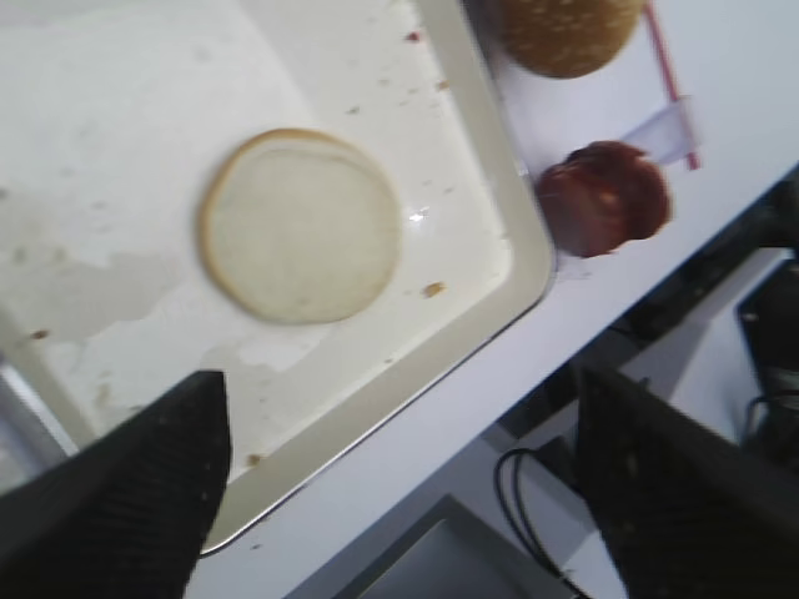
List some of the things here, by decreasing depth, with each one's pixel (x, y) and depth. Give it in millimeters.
- brown round object: [604, 196]; 312 mm
- brown round object: [557, 39]; 291 mm
- round beige disc: [299, 226]; 285 mm
- white plastic tray: [116, 117]; 243 mm

